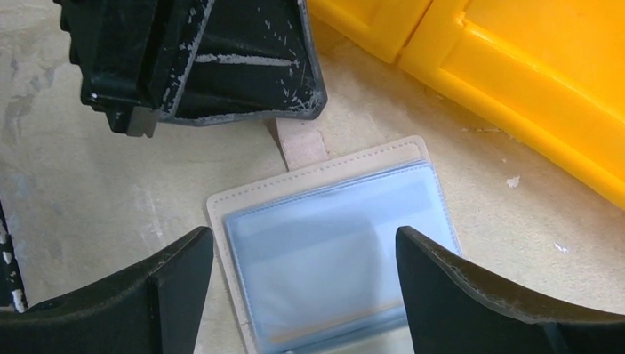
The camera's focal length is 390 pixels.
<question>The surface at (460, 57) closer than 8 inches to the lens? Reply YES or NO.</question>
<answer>YES</answer>
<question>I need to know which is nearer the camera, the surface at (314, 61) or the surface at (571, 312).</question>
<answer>the surface at (571, 312)</answer>
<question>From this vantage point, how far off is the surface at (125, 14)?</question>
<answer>3.3 inches</answer>
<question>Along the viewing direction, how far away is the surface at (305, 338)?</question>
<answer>6.6 inches</answer>
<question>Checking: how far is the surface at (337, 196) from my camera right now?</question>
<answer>7.1 inches</answer>
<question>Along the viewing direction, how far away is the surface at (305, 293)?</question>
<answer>6.7 inches</answer>
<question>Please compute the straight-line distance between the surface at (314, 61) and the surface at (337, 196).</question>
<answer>2.4 inches</answer>
